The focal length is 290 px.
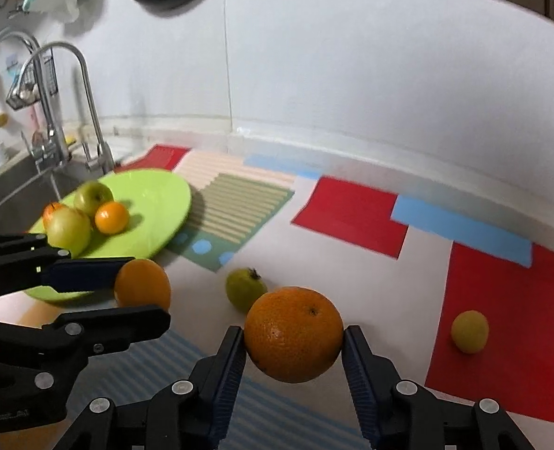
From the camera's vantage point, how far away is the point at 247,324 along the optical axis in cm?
11.3

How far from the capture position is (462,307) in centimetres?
18.4

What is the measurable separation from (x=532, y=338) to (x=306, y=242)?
21.8 cm

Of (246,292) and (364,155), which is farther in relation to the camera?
(364,155)

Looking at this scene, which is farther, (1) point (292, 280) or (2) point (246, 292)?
(1) point (292, 280)

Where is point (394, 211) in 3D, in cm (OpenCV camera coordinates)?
(11.7, -1.5, 27.3)

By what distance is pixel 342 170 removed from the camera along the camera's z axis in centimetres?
31.7

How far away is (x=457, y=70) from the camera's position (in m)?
0.207

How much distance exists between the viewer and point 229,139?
38.4 centimetres

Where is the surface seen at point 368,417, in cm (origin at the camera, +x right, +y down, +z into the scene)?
(2.6, 5.4, 6.6)

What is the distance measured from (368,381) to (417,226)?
21.9cm

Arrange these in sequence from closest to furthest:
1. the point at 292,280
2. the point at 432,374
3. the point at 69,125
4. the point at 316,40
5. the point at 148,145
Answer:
the point at 432,374 → the point at 292,280 → the point at 316,40 → the point at 148,145 → the point at 69,125

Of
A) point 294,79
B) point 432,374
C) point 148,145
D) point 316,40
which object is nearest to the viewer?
point 432,374

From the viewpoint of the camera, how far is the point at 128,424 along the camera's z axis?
0.059 metres

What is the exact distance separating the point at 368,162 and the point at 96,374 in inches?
12.48

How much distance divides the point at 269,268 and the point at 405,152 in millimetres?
190

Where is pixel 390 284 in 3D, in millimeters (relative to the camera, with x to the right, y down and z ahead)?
(89, 46, 211)

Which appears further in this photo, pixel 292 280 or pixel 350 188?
pixel 350 188

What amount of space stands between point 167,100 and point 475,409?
510mm

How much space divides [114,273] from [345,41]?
0.951ft

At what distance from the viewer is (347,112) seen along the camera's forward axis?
11.65 inches

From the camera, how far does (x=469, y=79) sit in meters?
0.204

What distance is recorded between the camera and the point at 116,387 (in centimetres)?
14.5
